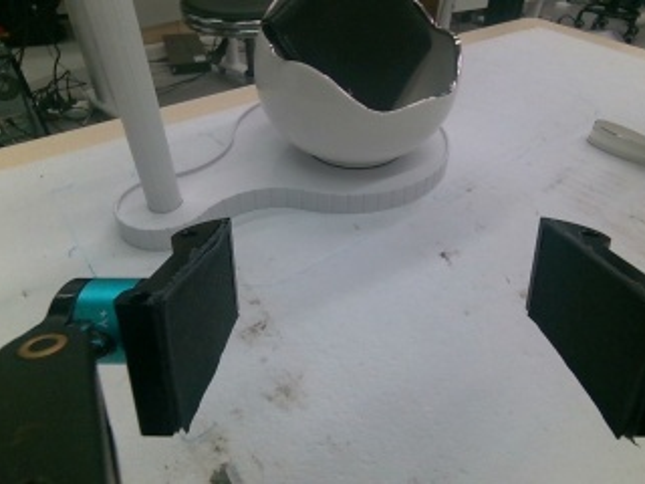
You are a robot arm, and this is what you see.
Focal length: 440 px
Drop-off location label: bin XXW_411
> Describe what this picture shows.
A robot gripper's black jaws are held open over a smudged white tabletop, facing a white bowl with a dark object in it on a curved white base beside a white pole.
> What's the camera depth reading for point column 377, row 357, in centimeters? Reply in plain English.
The camera sees point column 377, row 357 at a depth of 20.9 cm.
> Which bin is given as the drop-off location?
Bin XXW_411
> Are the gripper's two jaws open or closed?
The gripper's two jaws are open, with a wide gap between them.
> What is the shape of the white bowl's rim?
The rim is wavy and uneven, dipping and rising around the bowl.
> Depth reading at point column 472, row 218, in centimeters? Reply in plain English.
Point column 472, row 218 is at a depth of 28.9 cm.
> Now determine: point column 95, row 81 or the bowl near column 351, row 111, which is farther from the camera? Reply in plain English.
Of point column 95, row 81 and the bowl near column 351, row 111, the one farther from the camera is point column 95, row 81.
